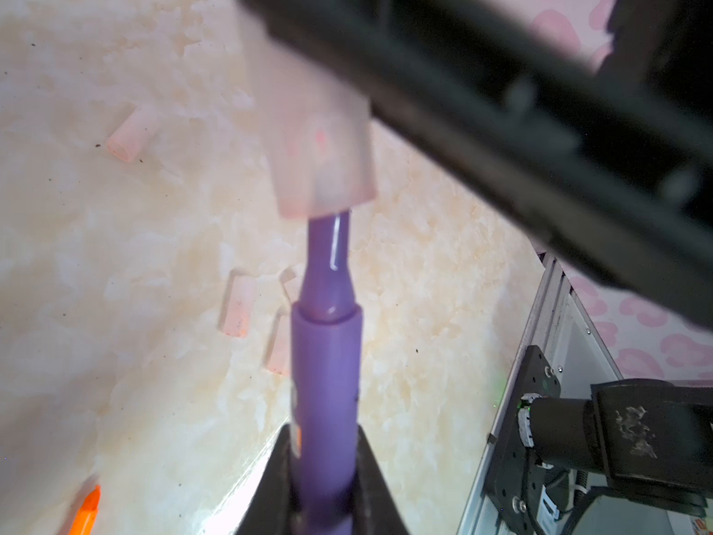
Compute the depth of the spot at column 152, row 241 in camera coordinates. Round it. Roughly 7 inches from the viewpoint.
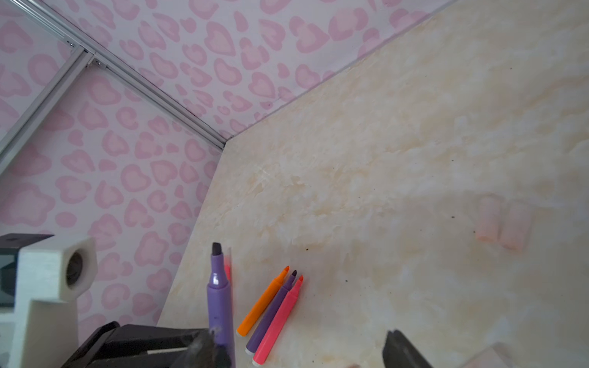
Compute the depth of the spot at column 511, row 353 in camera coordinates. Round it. Roughly 7 inches from the viewpoint.
